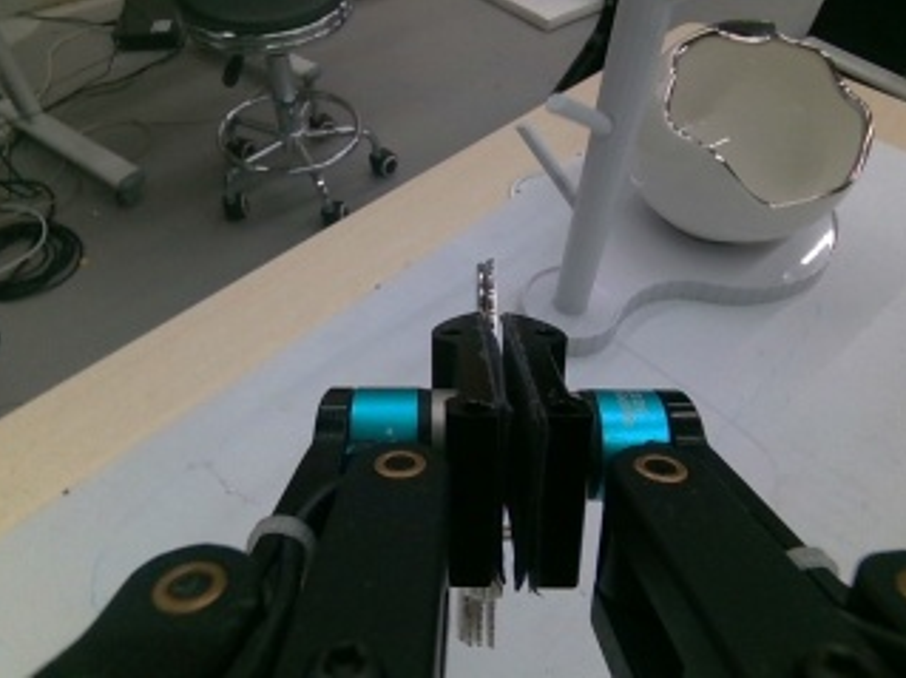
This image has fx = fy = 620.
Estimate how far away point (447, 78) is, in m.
1.755
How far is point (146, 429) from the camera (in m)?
0.327
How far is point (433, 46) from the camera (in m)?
1.867
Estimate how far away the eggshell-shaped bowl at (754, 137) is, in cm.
38.4
